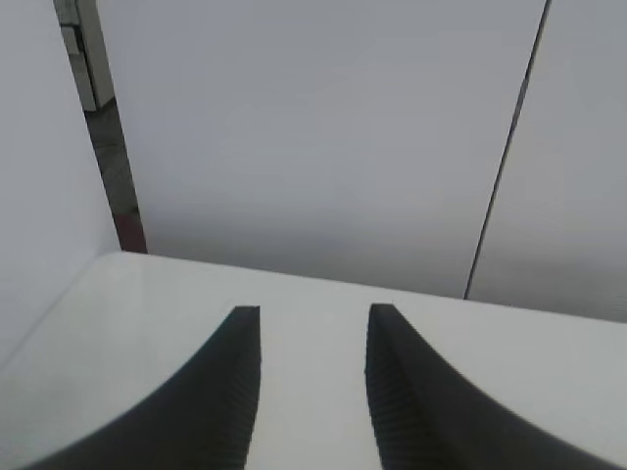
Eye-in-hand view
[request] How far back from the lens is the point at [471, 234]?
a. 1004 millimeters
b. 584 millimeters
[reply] b
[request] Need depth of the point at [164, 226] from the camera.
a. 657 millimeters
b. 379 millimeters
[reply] a
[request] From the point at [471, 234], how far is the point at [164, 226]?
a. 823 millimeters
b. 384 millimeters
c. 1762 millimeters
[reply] b
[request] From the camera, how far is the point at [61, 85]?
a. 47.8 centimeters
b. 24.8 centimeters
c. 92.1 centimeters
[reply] a
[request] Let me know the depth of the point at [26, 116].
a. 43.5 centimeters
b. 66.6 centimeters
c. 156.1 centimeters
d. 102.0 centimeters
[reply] a
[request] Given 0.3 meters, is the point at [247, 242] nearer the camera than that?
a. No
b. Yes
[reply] a
